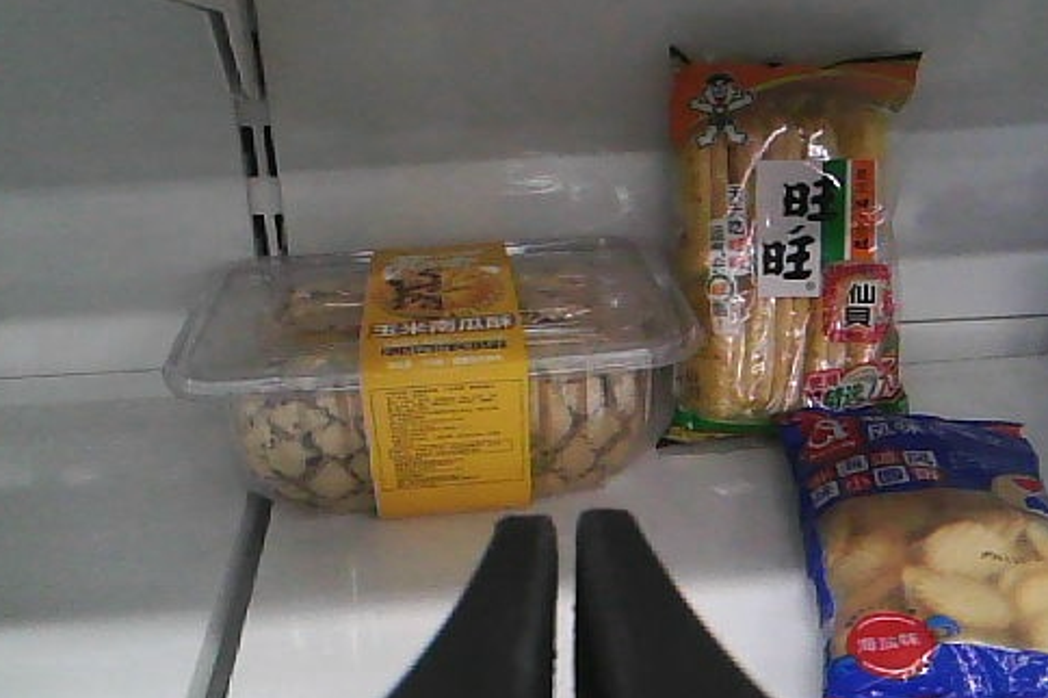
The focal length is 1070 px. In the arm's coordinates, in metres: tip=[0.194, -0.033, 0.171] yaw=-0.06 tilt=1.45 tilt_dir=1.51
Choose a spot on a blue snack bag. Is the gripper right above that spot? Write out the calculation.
Blue snack bag: pixel (958, 569)
Going straight down, the gripper lands: below the image
Gap right in the image ≈ 0.150 m
Gap up in the image ≈ 0.225 m
Image right, in the arm's axes = (cos(yaw), sin(yaw)) = (cos(-0.06), sin(-0.06)) = (0.998, -0.060)
Image up, in the arm's axes = (-sin(yaw), cos(yaw)) = (0.060, 0.998)
Move = gap right · image right + gap up · image up = 0.150 · (0.998, -0.060) + 0.225 · (0.060, 0.998) = (0.163, 0.216) m
Target = tip + move = (0.194, -0.033) + (0.163, 0.216) = (0.357, 0.183) m
Distance to move = √(0.163² + 0.216²) = 0.271 m
Lined up (within 0.02 m)? 0.271 ≥ 0.02, so no
